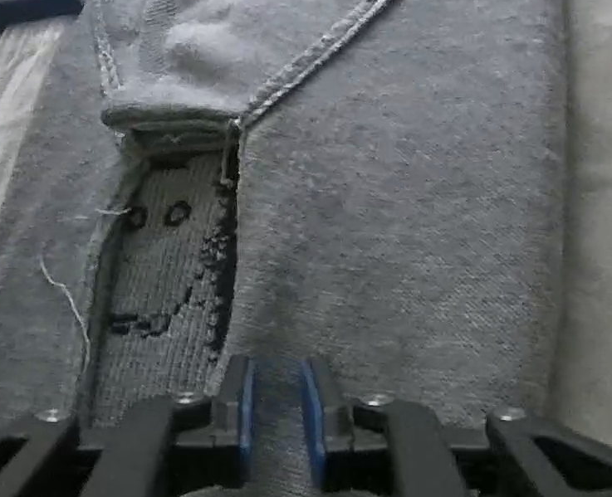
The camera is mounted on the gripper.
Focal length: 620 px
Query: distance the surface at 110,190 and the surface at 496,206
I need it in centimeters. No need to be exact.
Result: Approx. 15 centimeters
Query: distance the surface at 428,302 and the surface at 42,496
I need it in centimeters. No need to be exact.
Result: Approx. 11 centimeters
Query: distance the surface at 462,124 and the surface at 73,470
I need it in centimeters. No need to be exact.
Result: Approx. 14 centimeters
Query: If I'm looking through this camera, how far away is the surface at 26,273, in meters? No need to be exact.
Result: Approx. 0.24 meters
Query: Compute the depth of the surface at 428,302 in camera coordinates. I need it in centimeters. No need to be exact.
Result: Approx. 16 centimeters
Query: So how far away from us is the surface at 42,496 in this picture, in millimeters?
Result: Approx. 71 millimeters
